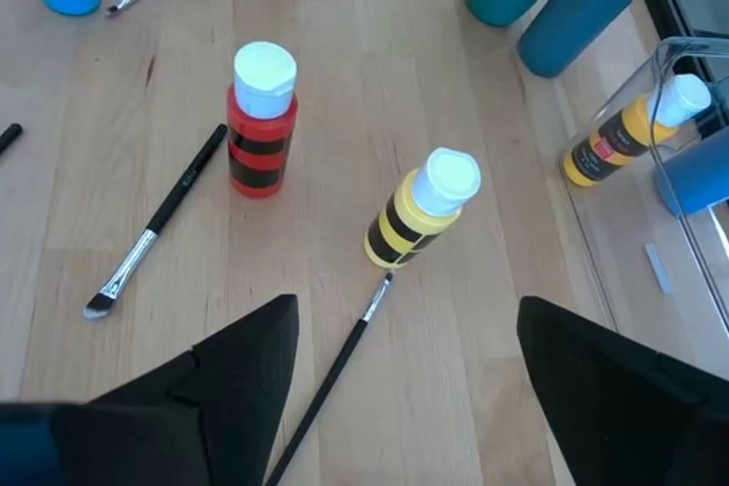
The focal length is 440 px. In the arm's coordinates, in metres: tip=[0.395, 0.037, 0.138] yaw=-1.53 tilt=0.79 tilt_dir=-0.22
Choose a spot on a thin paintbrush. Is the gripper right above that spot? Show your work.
Thin paintbrush: at (327, 386)
Going straight down, the gripper lands at: (324, 374)
Gap right in the image: about 0.002 m
Gap up in the image: about -0.007 m
Image right, in the arm's axes = (cos(yaw), sin(yaw)) = (cos(-1.53), sin(-1.53)) = (0.041, -0.999)
Image up, in the arm's axes = (-sin(yaw), cos(yaw)) = (0.999, 0.041)
Move = gap right * image right + gap up * image up = 0.002 * (0.041, -0.999) + (-0.007) * (0.999, 0.041) = (-0.007, -0.002) m
New position = tip + move = (0.395, 0.037) + (-0.007, -0.002) = (0.388, 0.035) m
Distance to move = sqrt((-0.007)^2 + (-0.002)^2) = 0.007 m
Lined up (within 0.02 m)? 0.007 < 0.02, so yes
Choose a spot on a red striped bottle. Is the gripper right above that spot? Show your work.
Red striped bottle: at (262, 122)
Going straight down, the gripper lands at: (324, 374)
Gap right in the image: about -0.046 m
Gap up in the image: about 0.105 m
Image right, in the arm's axes = (cos(yaw), sin(yaw)) = (cos(-1.53), sin(-1.53)) = (0.041, -0.999)
Image up, in the arm's axes = (-sin(yaw), cos(yaw)) = (0.999, 0.041)
Move = gap right * image right + gap up * image up = -0.046 * (0.041, -0.999) + 0.105 * (0.999, 0.041) = (0.103, 0.050) m
New position = tip + move = (0.395, 0.037) + (0.103, 0.050) = (0.498, 0.087) m
Distance to move = sqrt(0.103^2 + 0.050^2) = 0.114 m
Lined up (within 0.02 m)? 0.114 >= 0.02, so no
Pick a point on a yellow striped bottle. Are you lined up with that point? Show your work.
Yellow striped bottle: at (420, 203)
Going straight down, the gripper lands at: (324, 374)
Gap right in the image: about 0.031 m
Gap up in the image: about 0.072 m
Image right, in the arm's axes = (cos(yaw), sin(yaw)) = (cos(-1.53), sin(-1.53)) = (0.041, -0.999)
Image up, in the arm's axes = (-sin(yaw), cos(yaw)) = (0.999, 0.041)
Move = gap right * image right + gap up * image up = 0.031 * (0.041, -0.999) + 0.072 * (0.999, 0.041) = (0.073, -0.028) m
New position = tip + move = (0.395, 0.037) + (0.073, -0.028) = (0.468, 0.009) m
Distance to move = sqrt(0.073^2 + (-0.028)^2) = 0.078 m
Lined up (within 0.02 m)? 0.078 >= 0.02, so no
